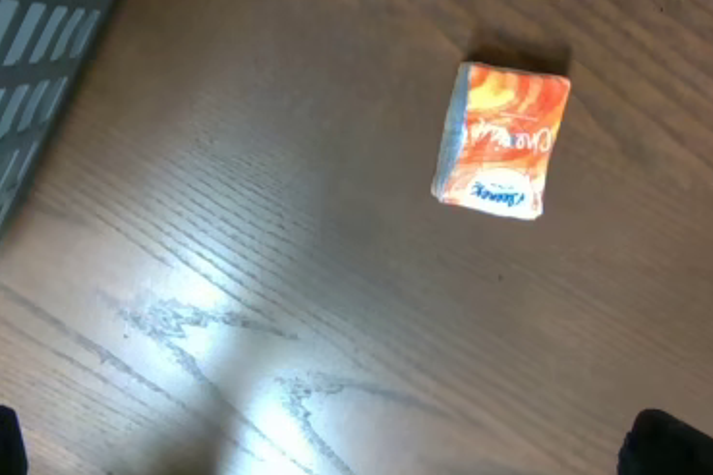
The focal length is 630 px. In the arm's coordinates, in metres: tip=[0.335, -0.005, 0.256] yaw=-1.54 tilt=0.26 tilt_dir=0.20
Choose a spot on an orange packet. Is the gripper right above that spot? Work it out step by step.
Orange packet: at (509, 103)
Where the gripper would land: (337, 186)
Offset right in the image ≈ 0.087 m
Offset up in the image ≈ 0.048 m
Image right, in the arm's axes = (cos(yaw), sin(yaw)) = (cos(-1.54), sin(-1.54)) = (0.031, -1.000)
Image up, in the arm's axes = (-sin(yaw), cos(yaw)) = (1.000, 0.031)
Move = offset right * image right + offset up * image up = 0.087 * (0.031, -1.000) + 0.048 * (1.000, 0.031) = (0.051, -0.086) m
Target = tip + move = (0.335, -0.005) + (0.051, -0.086) = (0.386, -0.091) m
Length of the move = sqrt(0.051^2 + (-0.086)^2) = 0.100 m
Lined up (within 0.02 m)? 0.100 >= 0.02, so no
